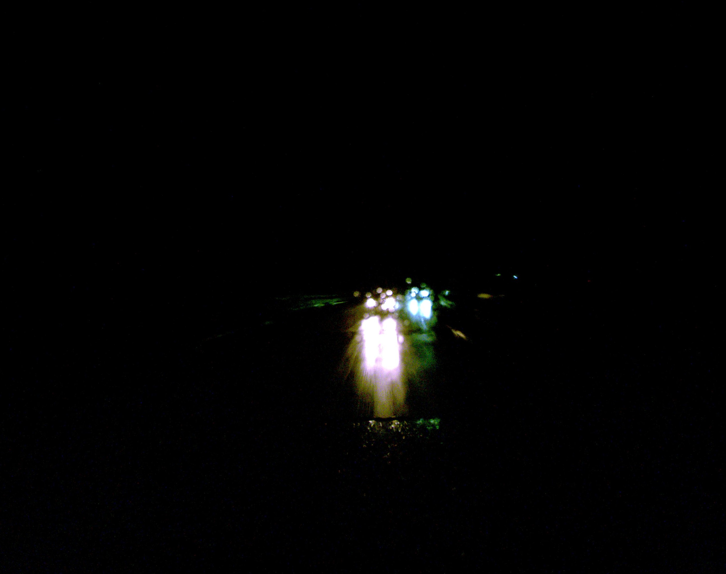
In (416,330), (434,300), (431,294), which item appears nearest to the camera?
(416,330)

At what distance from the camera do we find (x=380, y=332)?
998cm

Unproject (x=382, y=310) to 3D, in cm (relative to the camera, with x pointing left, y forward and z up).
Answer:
(-127, 1750, -145)

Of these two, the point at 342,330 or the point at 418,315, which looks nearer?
the point at 342,330

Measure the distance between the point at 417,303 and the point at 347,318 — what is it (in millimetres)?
10202

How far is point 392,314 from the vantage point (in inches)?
644

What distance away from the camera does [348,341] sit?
26.9 ft

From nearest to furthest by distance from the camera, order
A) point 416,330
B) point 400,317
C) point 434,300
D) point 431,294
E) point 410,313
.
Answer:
point 416,330 → point 400,317 → point 410,313 → point 434,300 → point 431,294

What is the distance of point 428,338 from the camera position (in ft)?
27.9

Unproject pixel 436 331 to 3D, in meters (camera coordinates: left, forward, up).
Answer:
(-2.71, 9.61, -1.58)

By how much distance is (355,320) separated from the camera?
43.6ft

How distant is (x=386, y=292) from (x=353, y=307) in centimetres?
585

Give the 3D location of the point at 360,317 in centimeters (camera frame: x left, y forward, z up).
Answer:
(23, 1428, -153)

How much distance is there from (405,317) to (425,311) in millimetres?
3490

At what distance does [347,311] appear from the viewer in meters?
18.7

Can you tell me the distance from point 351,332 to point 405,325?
2.86 meters

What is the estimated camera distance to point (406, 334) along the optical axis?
9340mm

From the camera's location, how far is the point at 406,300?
2707cm

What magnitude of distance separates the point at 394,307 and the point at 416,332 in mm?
6798

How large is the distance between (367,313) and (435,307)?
6.06m

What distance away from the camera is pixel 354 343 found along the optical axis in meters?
7.75

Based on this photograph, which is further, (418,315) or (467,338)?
(418,315)

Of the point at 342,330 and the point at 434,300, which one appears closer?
the point at 342,330
